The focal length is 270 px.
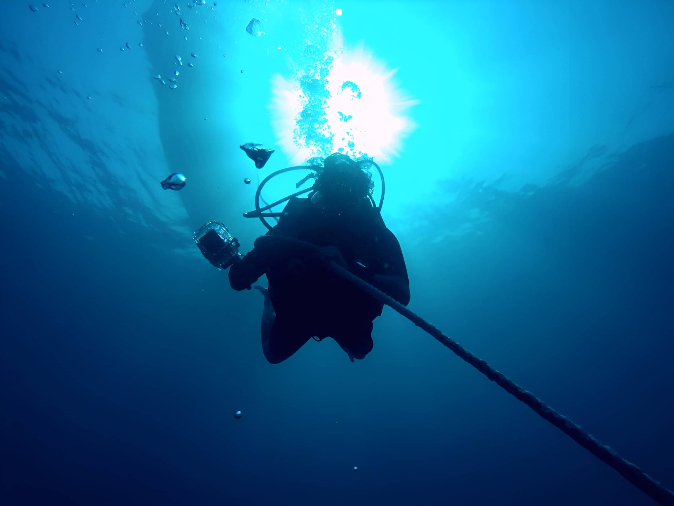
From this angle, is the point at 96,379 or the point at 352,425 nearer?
the point at 96,379

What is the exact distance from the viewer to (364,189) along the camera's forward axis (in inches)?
164

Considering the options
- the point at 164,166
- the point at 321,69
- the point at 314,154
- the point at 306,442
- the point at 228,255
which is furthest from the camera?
the point at 306,442

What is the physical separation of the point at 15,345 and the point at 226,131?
115 ft

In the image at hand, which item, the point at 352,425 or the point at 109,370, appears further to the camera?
the point at 352,425

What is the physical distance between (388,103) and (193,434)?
43.6 metres

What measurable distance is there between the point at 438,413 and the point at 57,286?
47.1 m

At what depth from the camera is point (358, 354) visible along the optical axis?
407cm

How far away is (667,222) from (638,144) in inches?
439

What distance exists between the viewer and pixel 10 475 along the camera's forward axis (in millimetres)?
24047

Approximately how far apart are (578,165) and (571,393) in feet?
106

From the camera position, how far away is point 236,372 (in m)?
36.7

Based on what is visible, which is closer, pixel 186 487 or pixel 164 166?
pixel 164 166

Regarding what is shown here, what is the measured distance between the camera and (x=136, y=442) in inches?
1224

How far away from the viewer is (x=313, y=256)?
10.8ft

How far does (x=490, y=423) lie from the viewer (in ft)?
123

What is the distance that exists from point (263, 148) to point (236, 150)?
31.6 feet

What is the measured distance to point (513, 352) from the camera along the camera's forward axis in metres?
35.8

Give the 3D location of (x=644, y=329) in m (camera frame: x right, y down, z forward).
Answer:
(36.45, 9.11, 32.53)

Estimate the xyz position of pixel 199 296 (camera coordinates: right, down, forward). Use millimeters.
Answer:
(-13319, 4260, 26641)

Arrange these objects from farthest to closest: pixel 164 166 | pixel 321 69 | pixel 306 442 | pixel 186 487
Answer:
pixel 306 442, pixel 186 487, pixel 164 166, pixel 321 69

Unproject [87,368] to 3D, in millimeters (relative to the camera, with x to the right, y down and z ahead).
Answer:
(-28396, 13095, 31234)

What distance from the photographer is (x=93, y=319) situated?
2780 centimetres
